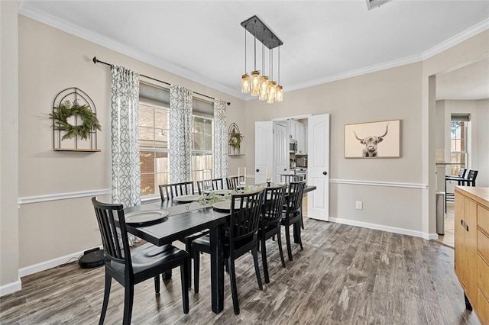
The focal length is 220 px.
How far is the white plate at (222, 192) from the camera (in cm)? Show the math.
Endpoints: (211, 192), (231, 192)
Actual span ~ 25.4 cm
Apparent span = 231 - 211 = 20 px
Depth = focal length * actual span / apparent span = 220 * 25.4 / 20 = 279.4 cm
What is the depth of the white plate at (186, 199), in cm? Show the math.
Endpoints: (173, 200), (200, 196)
Actual span ~ 31.6 cm
Apparent span = sqrt((200 - 173)**2 + (200 - 196)**2) = 27 px
Depth = focal length * actual span / apparent span = 220 * 31.6 / 27 = 257.5 cm
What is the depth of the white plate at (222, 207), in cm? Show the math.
Endpoints: (212, 206), (230, 206)
Actual span ~ 17.6 cm
Apparent span = 230 - 212 = 18 px
Depth = focal length * actual span / apparent span = 220 * 17.6 / 18 = 215.1 cm
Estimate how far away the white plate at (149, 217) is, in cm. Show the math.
Endpoints: (125, 221), (169, 215)
Actual span ~ 35.8 cm
Apparent span = sqrt((169 - 125)**2 + (221 - 215)**2) = 44 px
Depth = focal length * actual span / apparent span = 220 * 35.8 / 44 = 179.0 cm
